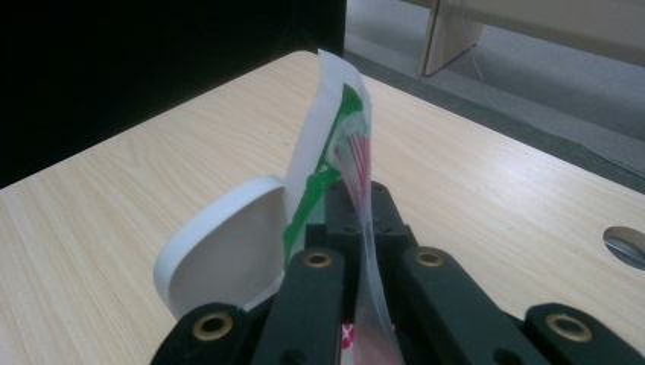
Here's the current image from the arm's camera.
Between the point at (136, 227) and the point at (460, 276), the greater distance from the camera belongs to the point at (136, 227).
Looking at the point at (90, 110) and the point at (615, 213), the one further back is the point at (90, 110).
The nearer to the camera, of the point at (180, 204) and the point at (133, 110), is the point at (180, 204).
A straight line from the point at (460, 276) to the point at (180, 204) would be 354 millimeters long.
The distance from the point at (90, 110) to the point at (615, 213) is 719 millimeters.
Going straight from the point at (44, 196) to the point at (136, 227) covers 134 millimeters.
